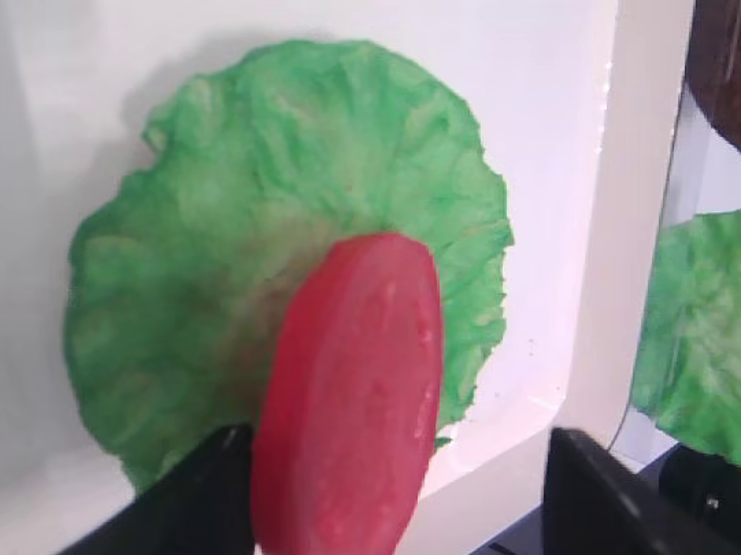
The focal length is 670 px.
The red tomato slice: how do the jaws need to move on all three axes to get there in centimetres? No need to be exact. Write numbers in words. one centimetre left / zero centimetres up / zero centimetres back
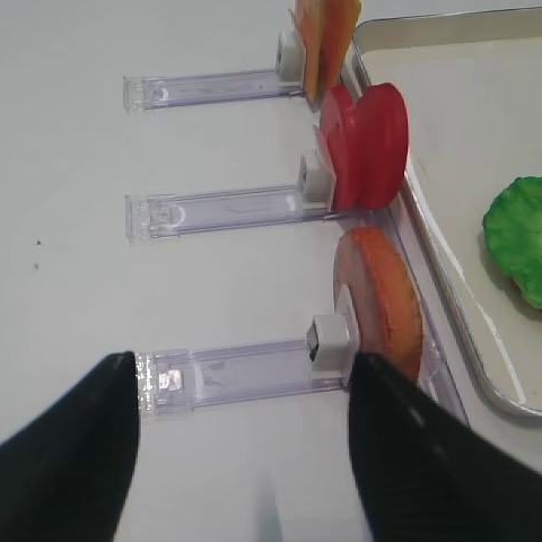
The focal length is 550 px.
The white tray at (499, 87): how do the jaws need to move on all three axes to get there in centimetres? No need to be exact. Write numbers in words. twenty-two centimetres right / two centimetres up / thirty-eight centimetres forward
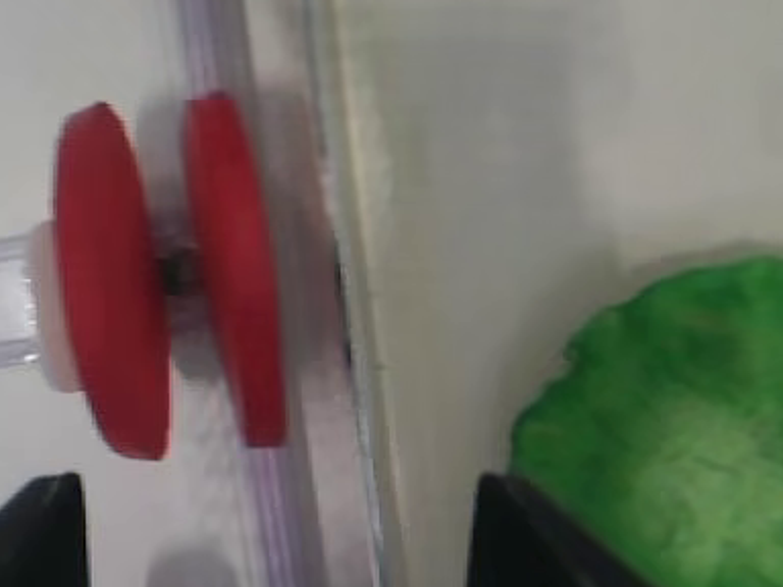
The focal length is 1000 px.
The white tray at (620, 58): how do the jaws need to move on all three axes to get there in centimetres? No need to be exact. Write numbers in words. nine centimetres right / three centimetres up / sixteen centimetres forward
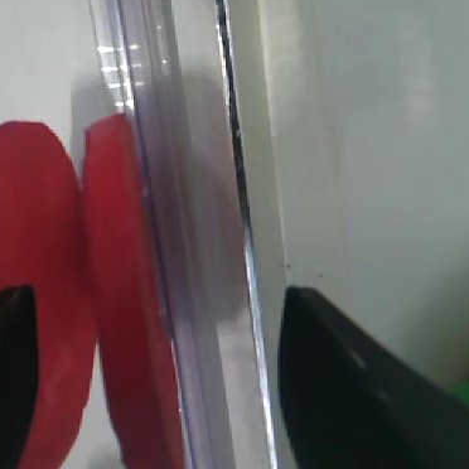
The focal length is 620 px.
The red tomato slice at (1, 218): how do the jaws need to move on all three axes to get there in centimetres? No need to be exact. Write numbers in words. three centimetres left / two centimetres up / one centimetre forward
